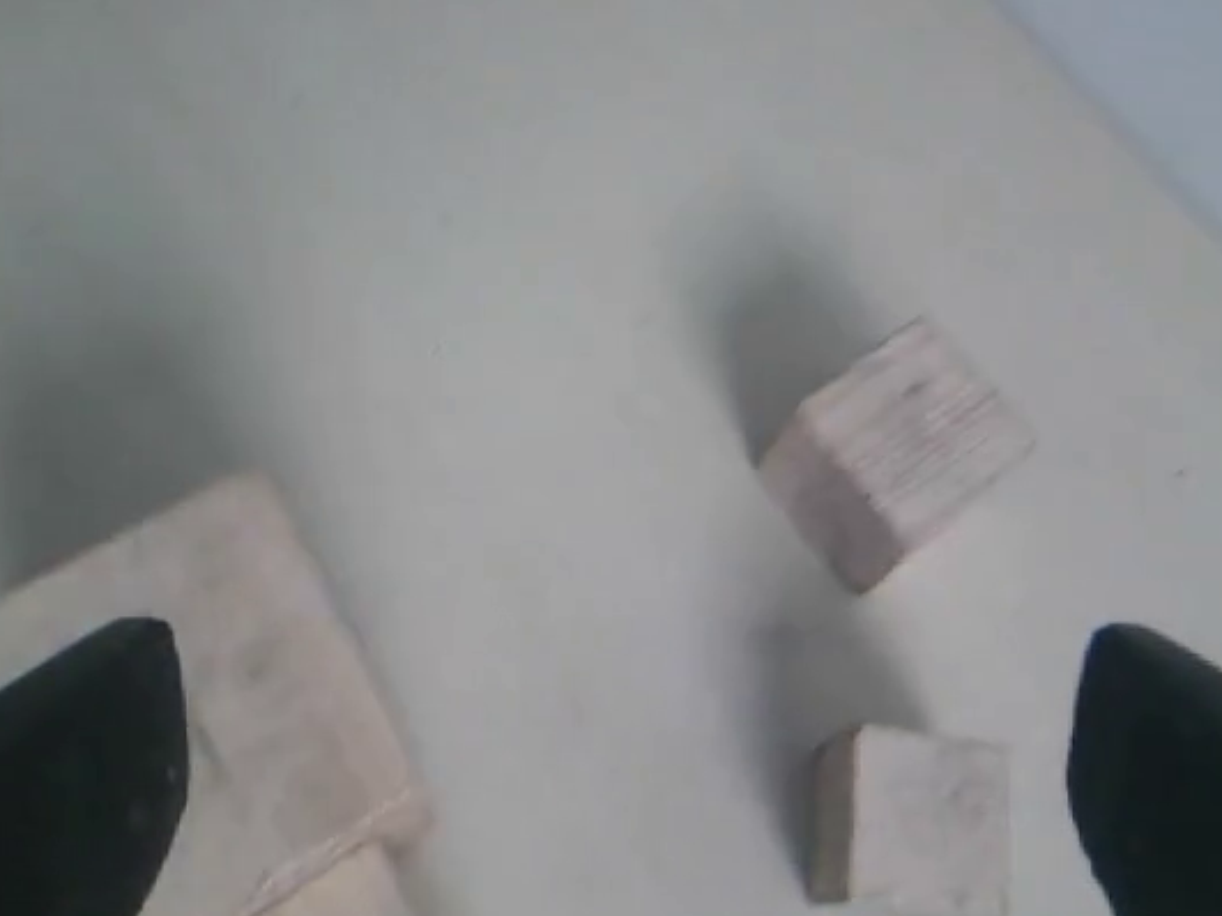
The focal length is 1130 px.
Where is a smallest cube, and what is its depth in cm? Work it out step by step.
Pixel: (907, 813)
Endpoints: (808, 814), (1009, 835)
Size in the image = sqrt((1009 - 808)^2 + (835 - 814)^2) = 202 px
Real size: about 5.4 cm
Distance from the camera = focal length * real size / size in the image = 1130 * 5.4 / 202 = 30.2 cm
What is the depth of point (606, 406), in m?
0.359
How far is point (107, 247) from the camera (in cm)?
36.7
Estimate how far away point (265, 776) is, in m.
0.232
